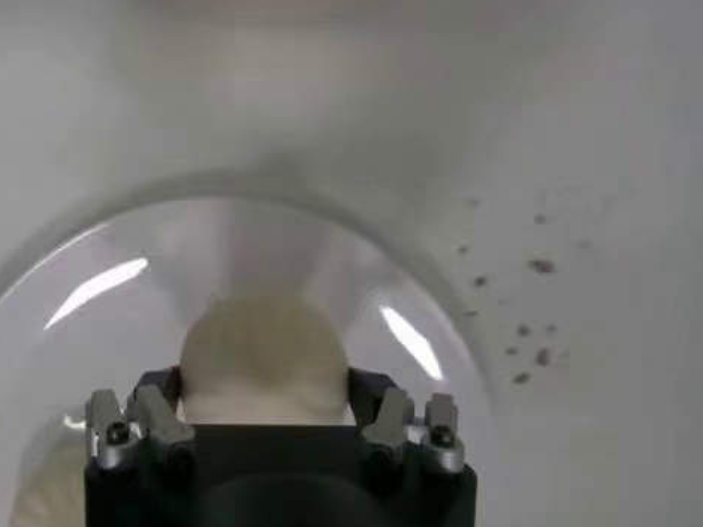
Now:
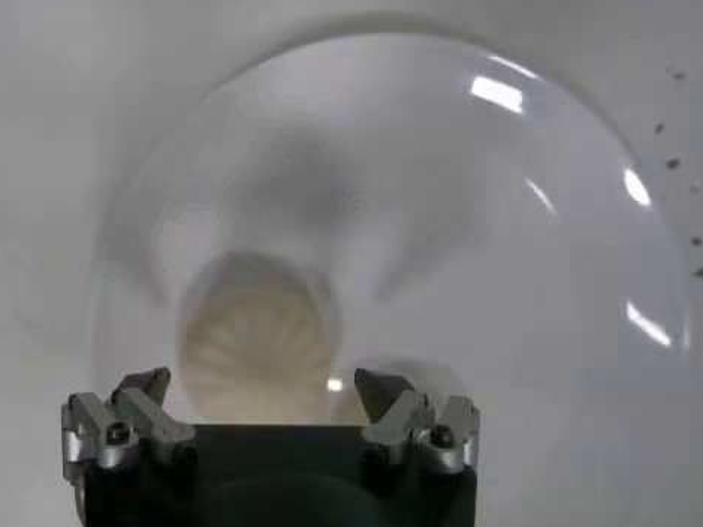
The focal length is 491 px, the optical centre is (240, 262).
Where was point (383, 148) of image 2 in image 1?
[206, 295]
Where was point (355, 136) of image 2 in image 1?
[178, 286]
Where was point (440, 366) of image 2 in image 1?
hidden
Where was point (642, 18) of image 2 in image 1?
[433, 154]
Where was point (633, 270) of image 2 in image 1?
[448, 389]
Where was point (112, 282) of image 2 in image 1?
out of view
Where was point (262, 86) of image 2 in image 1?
[81, 252]
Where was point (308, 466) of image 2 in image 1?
on the gripper
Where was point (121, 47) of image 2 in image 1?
out of view
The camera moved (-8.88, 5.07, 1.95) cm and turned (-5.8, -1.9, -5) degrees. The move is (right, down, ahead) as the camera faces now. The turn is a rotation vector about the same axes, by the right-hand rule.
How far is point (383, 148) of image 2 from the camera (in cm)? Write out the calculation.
In image 1: (206, 295)
Lens distortion: small
With the camera's turn undone = (206, 295) rotated by (5.8, 1.9, 5) degrees = (222, 243)
Shift in x = 222 - 383 = -161 px
Pixels from centre = 222 - 240 = -18 px
Depth = (focal length · move right - pixels from centre · move ahead) / shift = (491 · (-8.88) - (-18) · 1.95) / (-161) = (-4360.08 - (-35.1)) / (-161) = -4324.98 / (-161) = 26.9 cm
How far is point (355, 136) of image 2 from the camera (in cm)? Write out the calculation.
In image 1: (178, 286)
Lens distortion: small
With the camera's turn undone = (178, 286) rotated by (5.8, 1.9, 5) degrees = (195, 232)
Shift in x = 195 - 355 = -160 px
Pixels from centre = 195 - 240 = -45 px
Depth = (focal length · move right - pixels from centre · move ahead) / shift = (491 · (-8.88) - (-45) · 1.95) / (-160) = (-4360.08 - (-87.75)) / (-160) = -4272.33 / (-160) = 26.7 cm
